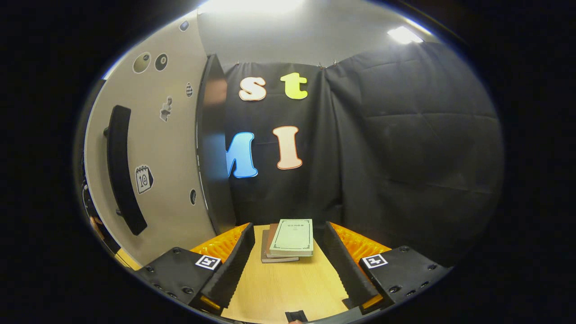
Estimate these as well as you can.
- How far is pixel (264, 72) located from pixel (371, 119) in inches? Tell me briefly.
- Straight line: 32.7 inches.
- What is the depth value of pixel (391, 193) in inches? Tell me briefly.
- Roughly 21.9 inches.
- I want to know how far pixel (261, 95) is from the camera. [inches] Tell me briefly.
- I'd estimate 33.5 inches.
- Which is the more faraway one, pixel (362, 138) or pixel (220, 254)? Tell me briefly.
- Pixel (362, 138) is deeper.
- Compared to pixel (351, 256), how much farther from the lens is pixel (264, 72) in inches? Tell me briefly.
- 30.8 inches more distance.
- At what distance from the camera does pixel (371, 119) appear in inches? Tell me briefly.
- Pixel (371, 119) sits about 24.7 inches away.
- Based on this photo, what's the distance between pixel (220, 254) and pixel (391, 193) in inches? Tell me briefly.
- It comes to 28.9 inches.
